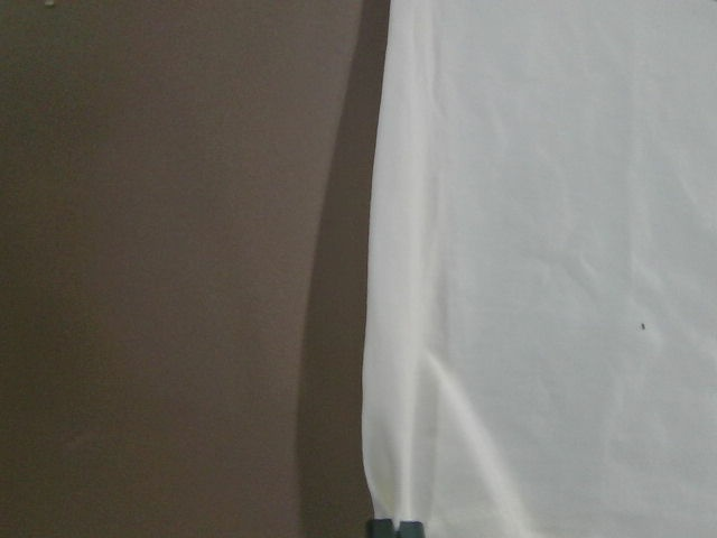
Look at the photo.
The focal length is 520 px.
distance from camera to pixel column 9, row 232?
17.6 cm.
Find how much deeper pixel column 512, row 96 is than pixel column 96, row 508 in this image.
5.6 cm.
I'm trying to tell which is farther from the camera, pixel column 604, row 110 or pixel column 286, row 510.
Pixel column 604, row 110.
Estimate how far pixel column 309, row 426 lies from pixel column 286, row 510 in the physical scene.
2.9 cm.
